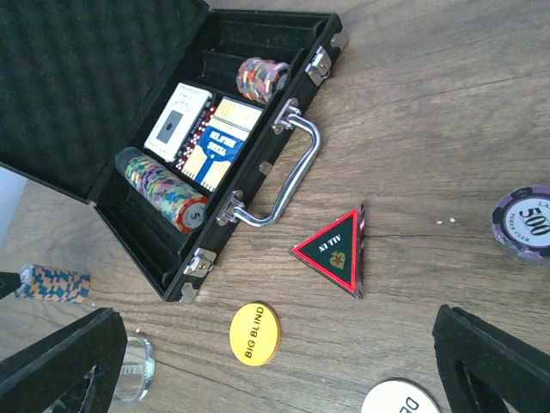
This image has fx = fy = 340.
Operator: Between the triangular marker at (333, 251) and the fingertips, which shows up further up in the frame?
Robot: the triangular marker at (333, 251)
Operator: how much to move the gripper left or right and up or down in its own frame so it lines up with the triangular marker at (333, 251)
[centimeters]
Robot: 4.0 cm right; 6.3 cm down
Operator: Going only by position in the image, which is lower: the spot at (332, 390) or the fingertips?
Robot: the spot at (332, 390)
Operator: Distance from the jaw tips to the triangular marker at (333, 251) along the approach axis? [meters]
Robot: about 0.138 m
